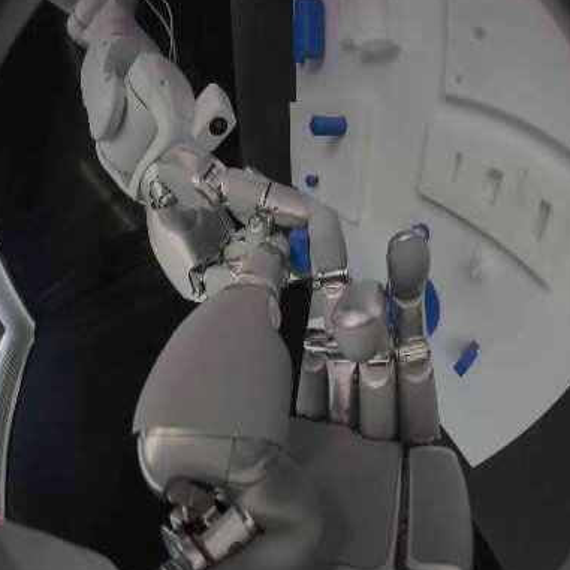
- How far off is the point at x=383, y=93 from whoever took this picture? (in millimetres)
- About 139 mm.
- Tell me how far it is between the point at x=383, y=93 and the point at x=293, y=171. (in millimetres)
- About 170 mm.
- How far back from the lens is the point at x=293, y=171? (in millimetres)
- About 293 mm.
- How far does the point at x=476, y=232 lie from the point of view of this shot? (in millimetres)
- About 106 mm.
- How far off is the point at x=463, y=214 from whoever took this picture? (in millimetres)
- About 108 mm.
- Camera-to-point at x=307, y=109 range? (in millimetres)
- About 228 mm.
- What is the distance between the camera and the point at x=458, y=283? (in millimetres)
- About 128 mm.
